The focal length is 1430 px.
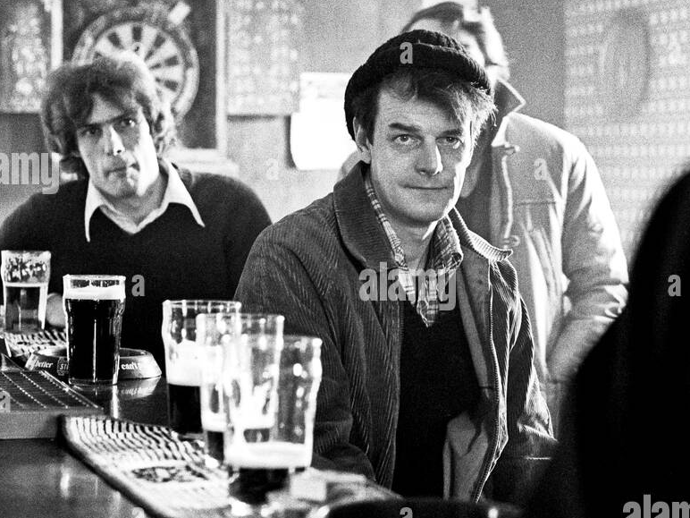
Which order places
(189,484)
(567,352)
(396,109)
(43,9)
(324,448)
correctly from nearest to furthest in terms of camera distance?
(189,484), (324,448), (396,109), (567,352), (43,9)

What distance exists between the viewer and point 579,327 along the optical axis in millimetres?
2497

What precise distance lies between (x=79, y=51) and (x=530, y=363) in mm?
3154

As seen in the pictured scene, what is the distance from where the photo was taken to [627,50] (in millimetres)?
4639

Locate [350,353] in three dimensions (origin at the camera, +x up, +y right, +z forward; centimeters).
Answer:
(-12, 1, 175)

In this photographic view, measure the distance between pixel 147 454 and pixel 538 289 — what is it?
1425 millimetres

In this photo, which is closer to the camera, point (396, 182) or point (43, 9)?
point (396, 182)

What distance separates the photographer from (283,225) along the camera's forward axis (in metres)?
1.81

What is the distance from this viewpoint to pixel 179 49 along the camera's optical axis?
4822 mm

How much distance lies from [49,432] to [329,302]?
0.52 m

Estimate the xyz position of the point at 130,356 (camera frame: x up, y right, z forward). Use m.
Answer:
(-0.13, -0.28, 1.84)

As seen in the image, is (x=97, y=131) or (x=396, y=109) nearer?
(x=396, y=109)

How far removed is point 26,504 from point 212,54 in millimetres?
3902

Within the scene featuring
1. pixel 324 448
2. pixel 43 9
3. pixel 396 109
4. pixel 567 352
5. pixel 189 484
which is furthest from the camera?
pixel 43 9

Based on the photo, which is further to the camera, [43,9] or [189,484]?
[43,9]

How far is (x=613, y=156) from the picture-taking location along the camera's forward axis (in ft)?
15.1

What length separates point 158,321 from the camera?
2.61 m

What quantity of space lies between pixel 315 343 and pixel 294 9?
3.89m

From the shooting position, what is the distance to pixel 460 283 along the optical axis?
6.07ft

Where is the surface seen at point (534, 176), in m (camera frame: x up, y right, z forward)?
(0.14, 0.33, 2.49)

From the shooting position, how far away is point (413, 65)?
6.21 ft

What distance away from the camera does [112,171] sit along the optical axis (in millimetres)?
2580

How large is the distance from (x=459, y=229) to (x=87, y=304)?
0.52m
